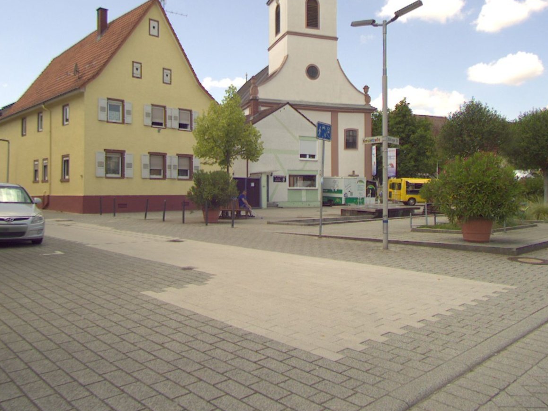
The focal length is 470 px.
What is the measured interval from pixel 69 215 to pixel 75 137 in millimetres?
4683

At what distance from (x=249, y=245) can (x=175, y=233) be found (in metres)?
3.77

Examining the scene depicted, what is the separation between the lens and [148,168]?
90.9ft

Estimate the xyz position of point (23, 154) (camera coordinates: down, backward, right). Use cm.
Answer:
(-345, -3175, -1756)

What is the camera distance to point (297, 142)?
3837cm

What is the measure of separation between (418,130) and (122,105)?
42.2 metres

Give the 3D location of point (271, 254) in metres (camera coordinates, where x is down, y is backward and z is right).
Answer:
(0.99, -10.19, -0.07)

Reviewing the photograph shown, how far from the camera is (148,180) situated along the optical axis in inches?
1094

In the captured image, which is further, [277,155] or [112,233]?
[277,155]

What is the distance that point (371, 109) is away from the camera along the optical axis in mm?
59853

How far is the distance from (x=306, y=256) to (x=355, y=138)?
5165 centimetres

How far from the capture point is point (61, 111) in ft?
88.6

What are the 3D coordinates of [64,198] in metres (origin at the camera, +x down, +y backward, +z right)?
(-0.37, -26.64, -12.21)

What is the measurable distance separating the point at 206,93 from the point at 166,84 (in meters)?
3.00

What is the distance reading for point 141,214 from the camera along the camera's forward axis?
24.4 m

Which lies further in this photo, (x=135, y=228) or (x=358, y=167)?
(x=358, y=167)

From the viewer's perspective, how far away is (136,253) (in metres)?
9.89

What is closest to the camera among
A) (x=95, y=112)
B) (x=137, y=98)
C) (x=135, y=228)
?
(x=135, y=228)

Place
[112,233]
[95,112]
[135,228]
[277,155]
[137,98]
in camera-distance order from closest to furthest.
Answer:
[112,233] → [135,228] → [95,112] → [137,98] → [277,155]

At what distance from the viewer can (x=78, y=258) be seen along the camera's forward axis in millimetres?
8903

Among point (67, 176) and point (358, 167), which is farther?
point (358, 167)

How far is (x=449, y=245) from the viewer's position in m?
11.2

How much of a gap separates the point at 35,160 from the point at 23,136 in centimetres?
287
